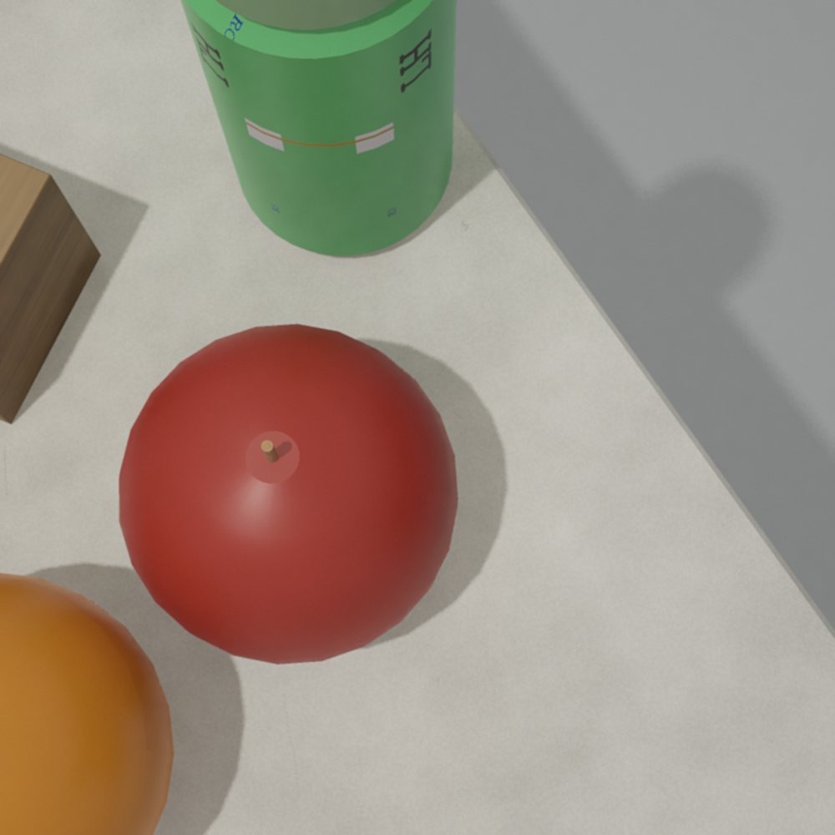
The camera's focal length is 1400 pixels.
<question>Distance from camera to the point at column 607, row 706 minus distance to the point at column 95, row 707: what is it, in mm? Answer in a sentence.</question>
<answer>The additional distance from the camera to the point at column 607, row 706, beyond the point at column 95, row 707, is 63 mm.</answer>
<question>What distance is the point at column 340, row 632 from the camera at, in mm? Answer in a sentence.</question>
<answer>The range from the camera to the point at column 340, row 632 is 316 mm.</answer>
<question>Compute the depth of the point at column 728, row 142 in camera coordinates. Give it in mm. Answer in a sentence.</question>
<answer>The camera is separated from the point at column 728, row 142 by 1086 mm.</answer>
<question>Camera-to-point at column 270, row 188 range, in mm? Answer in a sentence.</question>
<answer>Measured from the camera, the point at column 270, row 188 is 357 mm away.</answer>
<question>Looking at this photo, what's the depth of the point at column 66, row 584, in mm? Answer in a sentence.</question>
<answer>Looking through the camera, the point at column 66, row 584 is about 373 mm away.</answer>
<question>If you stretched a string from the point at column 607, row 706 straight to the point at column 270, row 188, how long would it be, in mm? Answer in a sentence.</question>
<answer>The point at column 607, row 706 and the point at column 270, row 188 sit about 159 mm from each other.</answer>
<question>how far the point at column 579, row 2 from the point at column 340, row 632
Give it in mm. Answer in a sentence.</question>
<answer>The point at column 579, row 2 and the point at column 340, row 632 are 900 mm apart.</answer>
